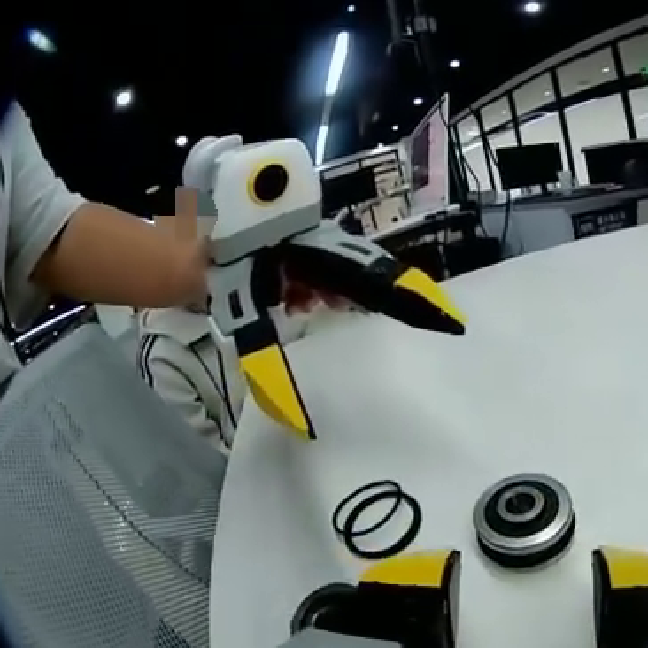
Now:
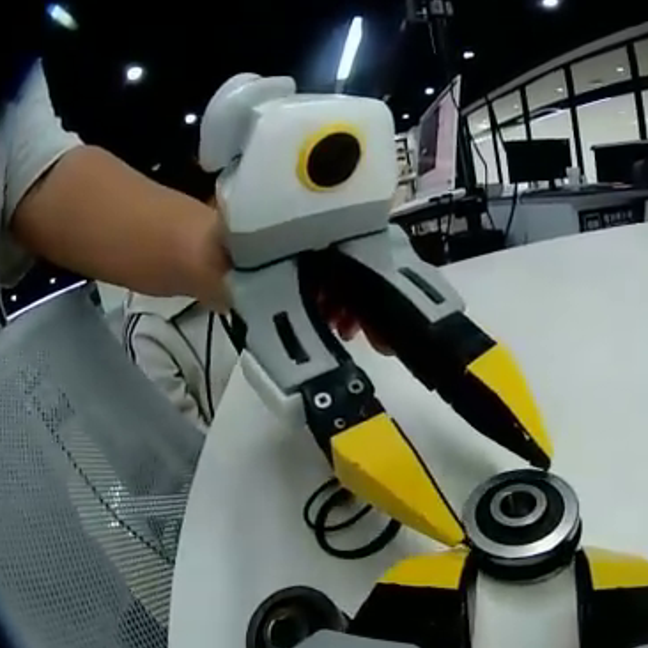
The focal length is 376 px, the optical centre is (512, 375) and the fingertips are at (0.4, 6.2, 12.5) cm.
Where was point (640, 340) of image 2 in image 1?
[630, 349]
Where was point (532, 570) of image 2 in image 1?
[532, 559]
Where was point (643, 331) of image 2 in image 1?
[633, 340]
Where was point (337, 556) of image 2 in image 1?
[365, 557]
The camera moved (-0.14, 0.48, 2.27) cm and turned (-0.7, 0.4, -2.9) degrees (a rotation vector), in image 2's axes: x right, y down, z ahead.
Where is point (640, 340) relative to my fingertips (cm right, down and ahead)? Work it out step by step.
In image 1: (630, 349)
Lens distortion: too large to triangulate
Depth by eye: about 26.4 cm
Right of the camera: about 9.4 cm
Down from the camera: about -2.6 cm
From the fingertips = (right, down, depth) - fingertips = (9.4, -2.6, 26.4) - (0.4, 6.2, 12.5) = (9.0, -8.8, 13.9) cm
If I closed now, would that point be between the fingertips? no
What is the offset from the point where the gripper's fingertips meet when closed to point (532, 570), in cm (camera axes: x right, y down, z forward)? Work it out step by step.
In image 1: (532, 559)
Lens distortion: too large to triangulate
Depth by eye: about 11.2 cm
Right of the camera: about 0.6 cm
Down from the camera: about 6.4 cm
From the fingertips = (right, down, depth) - fingertips = (0.6, 6.4, 11.2) - (0.4, 6.2, 12.5) = (0.2, 0.2, -1.3) cm
If I closed now, would that point be between the fingertips? yes
